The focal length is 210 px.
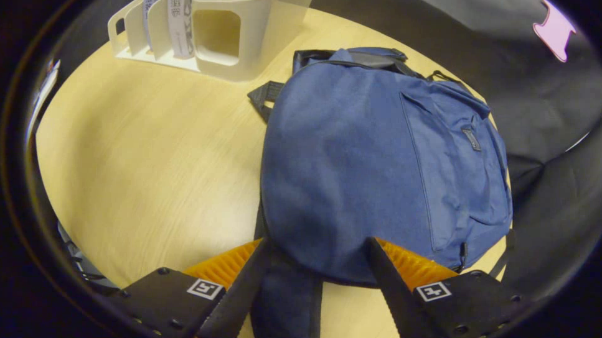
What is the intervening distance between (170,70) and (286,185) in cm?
25.8

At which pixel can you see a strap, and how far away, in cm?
[287,308], 12.5 cm

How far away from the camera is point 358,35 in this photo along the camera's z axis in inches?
16.48

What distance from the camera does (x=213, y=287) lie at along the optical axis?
2.75 inches

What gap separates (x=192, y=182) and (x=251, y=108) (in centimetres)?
11.3

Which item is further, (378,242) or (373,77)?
(373,77)

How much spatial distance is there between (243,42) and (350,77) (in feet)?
0.431

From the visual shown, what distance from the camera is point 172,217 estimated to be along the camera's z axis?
0.155 meters

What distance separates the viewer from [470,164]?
210 millimetres

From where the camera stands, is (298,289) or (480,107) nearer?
(298,289)

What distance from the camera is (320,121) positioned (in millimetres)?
185

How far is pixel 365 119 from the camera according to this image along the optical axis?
0.195 m

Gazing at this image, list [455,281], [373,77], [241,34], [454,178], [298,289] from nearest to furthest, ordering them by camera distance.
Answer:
[455,281], [298,289], [241,34], [454,178], [373,77]

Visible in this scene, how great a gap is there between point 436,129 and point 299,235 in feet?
0.714

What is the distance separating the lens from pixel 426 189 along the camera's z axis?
0.176 metres

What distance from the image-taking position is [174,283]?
66 mm

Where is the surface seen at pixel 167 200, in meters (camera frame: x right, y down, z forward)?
(-0.126, 0.032, 0.160)

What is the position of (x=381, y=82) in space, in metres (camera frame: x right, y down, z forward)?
(0.099, -0.125, 0.224)

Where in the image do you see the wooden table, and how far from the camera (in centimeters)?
[141,153], 17.1 centimeters

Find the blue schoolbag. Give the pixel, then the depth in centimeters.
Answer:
(377, 159), 18.1 centimeters
